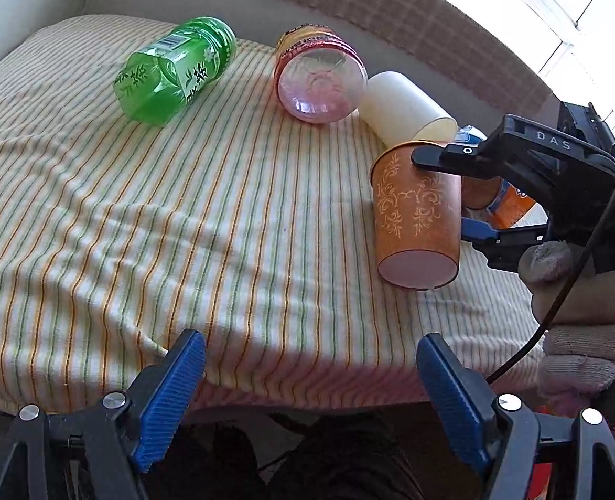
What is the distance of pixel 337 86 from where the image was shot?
26.2cm

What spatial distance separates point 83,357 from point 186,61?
0.20 meters

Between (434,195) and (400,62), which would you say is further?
(400,62)

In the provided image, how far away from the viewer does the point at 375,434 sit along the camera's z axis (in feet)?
1.18

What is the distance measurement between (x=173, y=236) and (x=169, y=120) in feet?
0.34

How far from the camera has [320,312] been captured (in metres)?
0.18

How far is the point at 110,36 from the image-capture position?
27.0 cm

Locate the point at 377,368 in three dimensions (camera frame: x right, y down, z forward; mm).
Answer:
(40, 67, 172)

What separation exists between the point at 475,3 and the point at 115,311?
1551 millimetres

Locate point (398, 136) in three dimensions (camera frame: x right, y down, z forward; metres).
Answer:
(0.087, -0.109, 0.289)

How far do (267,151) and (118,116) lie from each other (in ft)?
0.40

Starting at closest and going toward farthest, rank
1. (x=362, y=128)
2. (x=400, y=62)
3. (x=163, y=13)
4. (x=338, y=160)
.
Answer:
(x=338, y=160) < (x=362, y=128) < (x=163, y=13) < (x=400, y=62)

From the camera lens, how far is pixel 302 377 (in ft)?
0.54

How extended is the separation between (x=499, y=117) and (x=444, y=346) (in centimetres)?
68.1

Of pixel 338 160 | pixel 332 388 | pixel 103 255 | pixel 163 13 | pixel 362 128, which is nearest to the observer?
pixel 103 255

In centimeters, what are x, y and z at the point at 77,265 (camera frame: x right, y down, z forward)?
(-11.5, 0.8, 13.2)

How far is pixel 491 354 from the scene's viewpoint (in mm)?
210

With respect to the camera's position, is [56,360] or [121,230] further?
[121,230]

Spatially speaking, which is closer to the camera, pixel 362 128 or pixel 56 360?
pixel 56 360

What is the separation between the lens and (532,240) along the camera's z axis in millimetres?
197

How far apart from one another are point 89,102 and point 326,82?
0.20 m

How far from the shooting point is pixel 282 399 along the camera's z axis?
16.9 centimetres

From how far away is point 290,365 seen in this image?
15.7 centimetres
